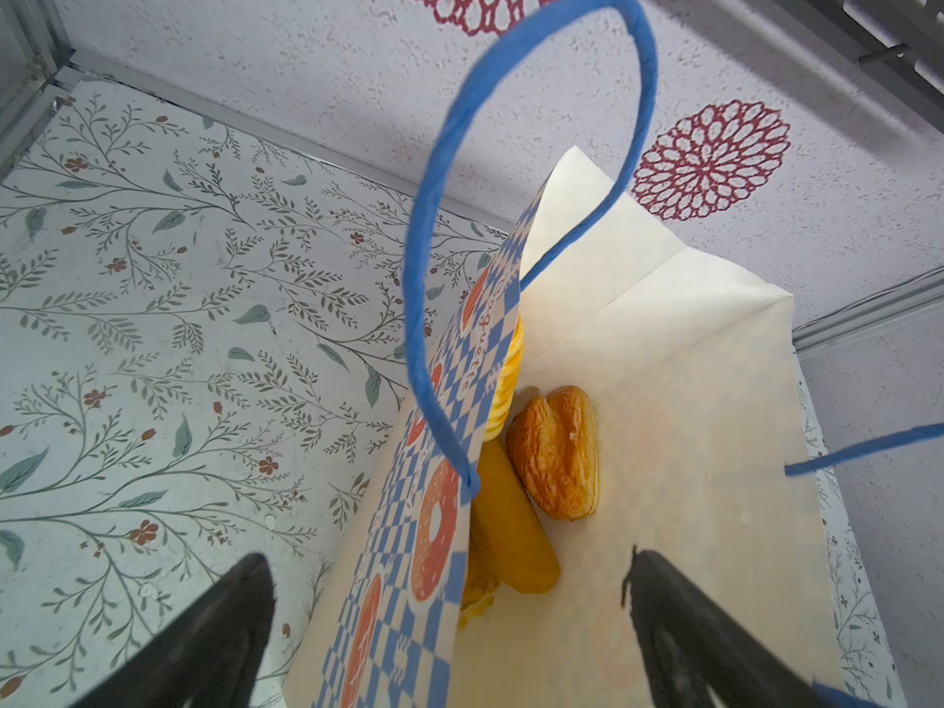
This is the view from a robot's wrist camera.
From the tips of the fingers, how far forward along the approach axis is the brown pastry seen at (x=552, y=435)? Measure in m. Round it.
About 0.21m
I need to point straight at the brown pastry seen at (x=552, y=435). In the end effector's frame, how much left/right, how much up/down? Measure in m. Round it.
0.08m to the right and 0.13m down
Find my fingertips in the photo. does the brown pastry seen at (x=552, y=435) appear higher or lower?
Higher
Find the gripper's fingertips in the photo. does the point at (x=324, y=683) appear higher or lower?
Lower
